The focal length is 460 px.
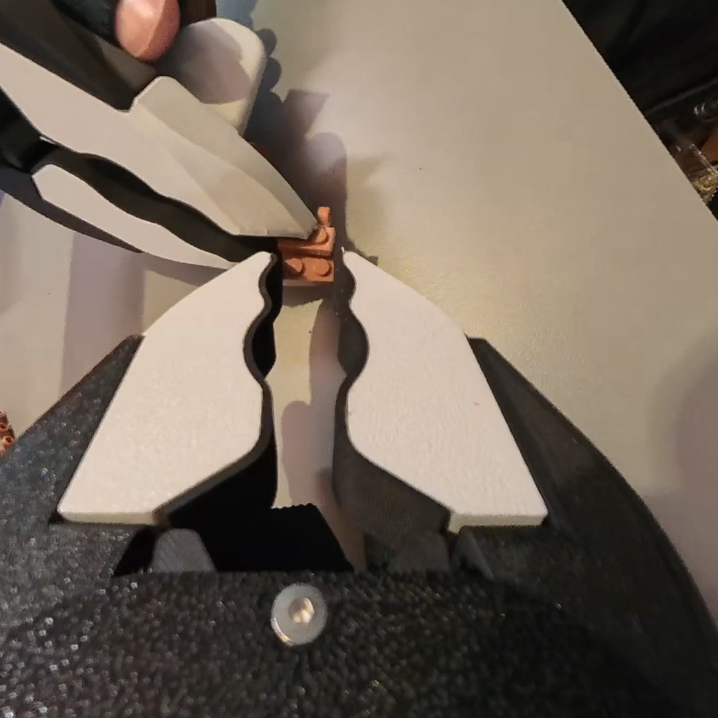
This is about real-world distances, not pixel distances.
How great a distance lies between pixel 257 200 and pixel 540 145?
9.7cm

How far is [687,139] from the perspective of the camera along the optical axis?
147mm

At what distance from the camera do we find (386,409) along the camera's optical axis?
8.1cm

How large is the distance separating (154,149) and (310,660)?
0.353 ft

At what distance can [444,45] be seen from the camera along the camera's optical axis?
0.541 ft

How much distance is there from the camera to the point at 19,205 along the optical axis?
22.5 cm

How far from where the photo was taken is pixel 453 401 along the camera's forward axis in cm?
8.3

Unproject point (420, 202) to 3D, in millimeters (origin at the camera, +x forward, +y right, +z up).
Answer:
(160, 21, 56)

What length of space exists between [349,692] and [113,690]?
22 millimetres

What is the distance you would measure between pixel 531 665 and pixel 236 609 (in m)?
0.030

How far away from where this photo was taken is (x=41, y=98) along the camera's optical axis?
0.329ft

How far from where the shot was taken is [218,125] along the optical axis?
0.351ft

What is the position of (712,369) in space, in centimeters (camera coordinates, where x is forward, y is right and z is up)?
(13.2, 9.0, -0.1)

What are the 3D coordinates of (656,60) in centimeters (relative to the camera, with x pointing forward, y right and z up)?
(14.5, 9.2, 9.5)

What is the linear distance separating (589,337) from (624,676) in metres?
0.104

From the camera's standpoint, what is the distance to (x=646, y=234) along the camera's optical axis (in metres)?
0.140

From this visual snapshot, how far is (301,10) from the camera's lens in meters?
0.186
